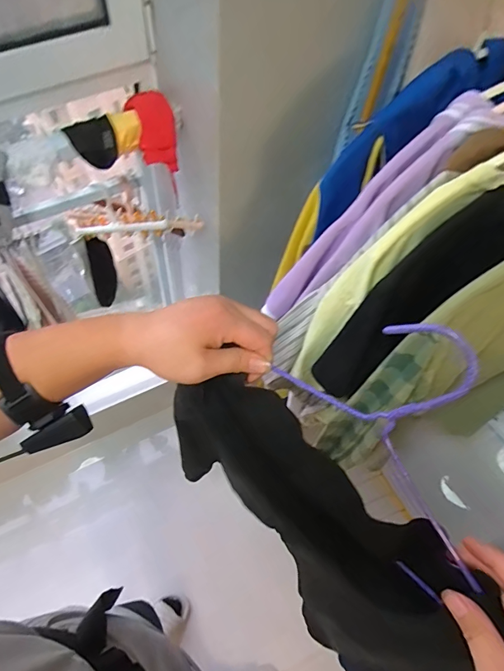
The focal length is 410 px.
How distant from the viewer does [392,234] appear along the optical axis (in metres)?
0.55

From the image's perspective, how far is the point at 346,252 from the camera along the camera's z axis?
62.5cm

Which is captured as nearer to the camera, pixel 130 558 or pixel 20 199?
pixel 20 199

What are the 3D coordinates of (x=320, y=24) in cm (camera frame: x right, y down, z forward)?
(10.7, -52.1, 79.2)

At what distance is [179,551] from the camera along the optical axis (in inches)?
87.28

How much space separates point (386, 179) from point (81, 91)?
2.143ft

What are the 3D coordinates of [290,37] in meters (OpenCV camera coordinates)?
(0.057, -0.499, 0.782)

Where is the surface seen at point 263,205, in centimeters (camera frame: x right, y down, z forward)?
(1.9, -30.1, 103.9)

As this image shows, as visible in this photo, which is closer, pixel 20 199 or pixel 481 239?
pixel 481 239

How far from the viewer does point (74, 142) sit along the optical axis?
82.0 cm

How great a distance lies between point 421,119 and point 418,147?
6.6cm

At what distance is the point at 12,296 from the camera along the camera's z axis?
100.3cm

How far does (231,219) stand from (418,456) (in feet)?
3.89

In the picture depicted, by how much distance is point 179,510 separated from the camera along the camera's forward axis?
2.34 metres

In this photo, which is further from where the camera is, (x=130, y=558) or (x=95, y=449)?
(x=130, y=558)

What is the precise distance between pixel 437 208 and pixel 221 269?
676 millimetres

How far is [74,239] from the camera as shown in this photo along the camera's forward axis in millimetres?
1052

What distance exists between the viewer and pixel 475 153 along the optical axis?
527 millimetres

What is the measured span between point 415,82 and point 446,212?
18.7 cm

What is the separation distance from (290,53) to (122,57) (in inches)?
13.06

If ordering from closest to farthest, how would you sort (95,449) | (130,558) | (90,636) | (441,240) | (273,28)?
(90,636) → (441,240) → (273,28) → (95,449) → (130,558)

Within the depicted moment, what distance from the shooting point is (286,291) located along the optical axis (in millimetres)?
722

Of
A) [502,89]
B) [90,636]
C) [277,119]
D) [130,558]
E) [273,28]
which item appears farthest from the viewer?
[130,558]
